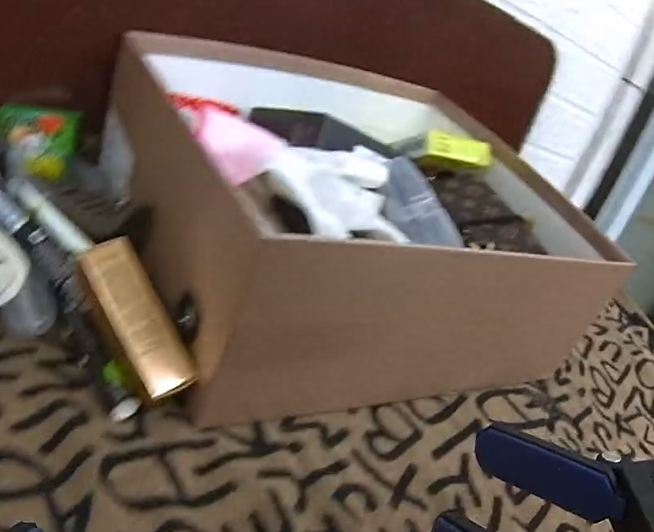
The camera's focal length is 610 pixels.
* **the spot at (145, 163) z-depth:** 347 mm.
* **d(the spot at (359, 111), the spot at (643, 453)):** 380 mm.
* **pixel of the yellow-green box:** (456, 150)
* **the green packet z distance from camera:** 396 mm.
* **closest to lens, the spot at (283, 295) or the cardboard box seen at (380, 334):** The spot at (283, 295).
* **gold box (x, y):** (137, 318)
